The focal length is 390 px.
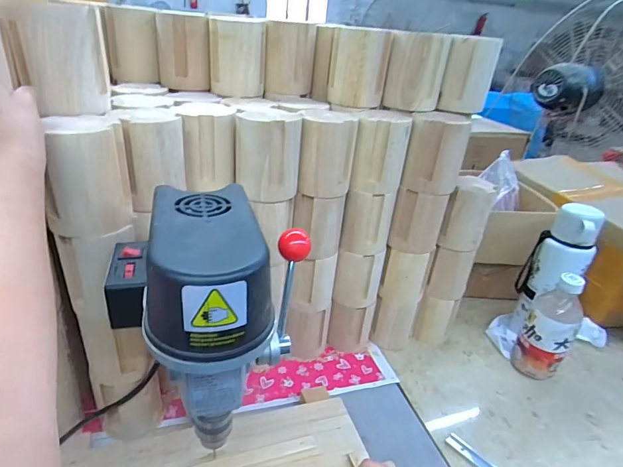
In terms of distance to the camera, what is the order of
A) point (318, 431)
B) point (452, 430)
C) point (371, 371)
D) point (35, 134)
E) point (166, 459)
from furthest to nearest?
point (371, 371) → point (452, 430) → point (318, 431) → point (166, 459) → point (35, 134)

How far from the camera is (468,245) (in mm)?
617

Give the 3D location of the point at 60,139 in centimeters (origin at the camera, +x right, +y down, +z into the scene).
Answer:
(-21.0, -7.9, 31.2)

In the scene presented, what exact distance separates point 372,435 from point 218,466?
21.4 cm

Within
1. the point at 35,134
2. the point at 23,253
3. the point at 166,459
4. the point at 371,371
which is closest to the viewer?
the point at 23,253

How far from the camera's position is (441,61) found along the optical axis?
54.3 cm

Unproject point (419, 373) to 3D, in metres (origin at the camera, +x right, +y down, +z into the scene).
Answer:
(0.175, 0.229, 0.648)

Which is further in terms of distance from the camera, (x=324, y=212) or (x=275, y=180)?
(x=324, y=212)

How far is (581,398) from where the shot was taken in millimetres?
629

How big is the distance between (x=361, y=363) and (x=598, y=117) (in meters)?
1.228

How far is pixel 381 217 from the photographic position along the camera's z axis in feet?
1.861

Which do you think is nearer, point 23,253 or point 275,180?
point 23,253

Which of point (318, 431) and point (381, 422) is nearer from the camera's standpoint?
point (318, 431)

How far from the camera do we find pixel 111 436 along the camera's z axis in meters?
0.484

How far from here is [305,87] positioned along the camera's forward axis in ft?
1.994

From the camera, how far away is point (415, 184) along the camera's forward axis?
0.557 meters

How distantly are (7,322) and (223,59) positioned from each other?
1.521 feet

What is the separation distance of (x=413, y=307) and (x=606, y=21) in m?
1.230

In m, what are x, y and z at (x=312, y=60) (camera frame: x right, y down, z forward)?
(0.001, -0.265, 0.595)

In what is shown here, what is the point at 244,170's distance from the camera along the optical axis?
18.51 inches

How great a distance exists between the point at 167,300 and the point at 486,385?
22.52 inches

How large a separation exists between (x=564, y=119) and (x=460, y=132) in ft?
3.553

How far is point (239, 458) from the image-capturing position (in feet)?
1.487
